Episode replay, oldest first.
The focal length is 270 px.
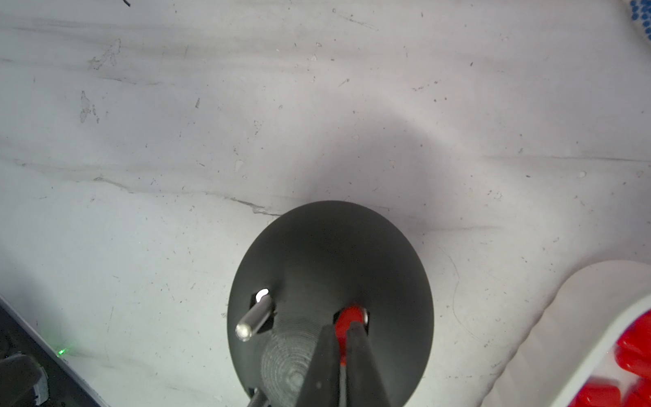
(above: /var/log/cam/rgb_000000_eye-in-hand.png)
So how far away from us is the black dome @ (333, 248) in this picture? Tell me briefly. Approximately 129 mm.
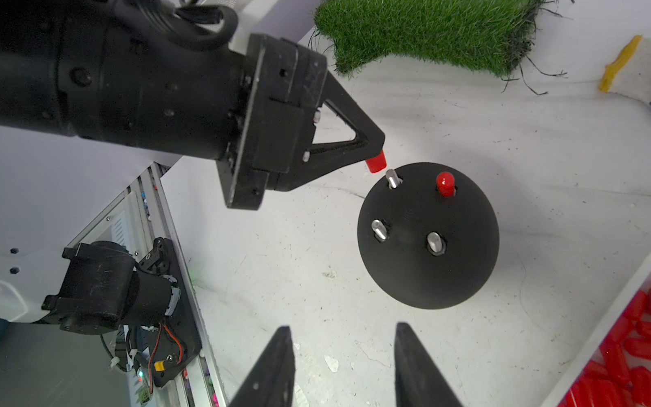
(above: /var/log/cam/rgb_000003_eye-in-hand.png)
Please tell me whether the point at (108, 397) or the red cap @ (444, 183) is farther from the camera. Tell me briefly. Farther: the point at (108, 397)
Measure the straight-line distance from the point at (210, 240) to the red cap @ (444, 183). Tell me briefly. That's roughly 377 mm.
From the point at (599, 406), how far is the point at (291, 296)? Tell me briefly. It's about 283 mm.
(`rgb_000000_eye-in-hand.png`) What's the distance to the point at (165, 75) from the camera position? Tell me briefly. Estimated at 253 mm.
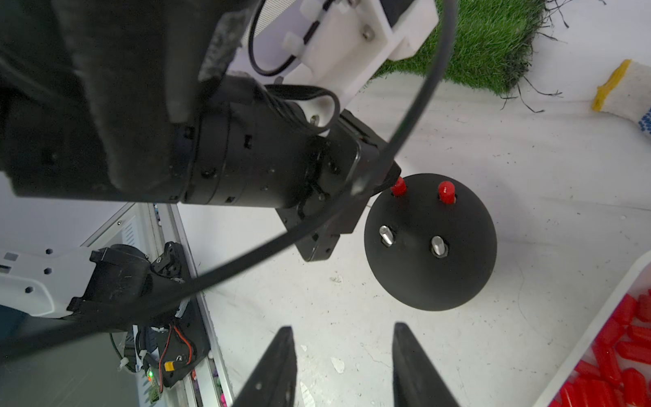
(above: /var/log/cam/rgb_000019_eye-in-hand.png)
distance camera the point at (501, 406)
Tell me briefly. Maybe 241 mm.
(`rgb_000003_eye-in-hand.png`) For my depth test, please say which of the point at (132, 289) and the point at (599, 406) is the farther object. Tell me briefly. I'd go with the point at (132, 289).
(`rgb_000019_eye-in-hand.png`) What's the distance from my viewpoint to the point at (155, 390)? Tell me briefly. About 375 mm from the camera.
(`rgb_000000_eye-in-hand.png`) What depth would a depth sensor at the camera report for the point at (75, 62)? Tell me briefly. It's roughly 277 mm from the lens.
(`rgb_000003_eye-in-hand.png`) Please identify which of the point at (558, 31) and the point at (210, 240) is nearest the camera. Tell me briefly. The point at (558, 31), it seems.
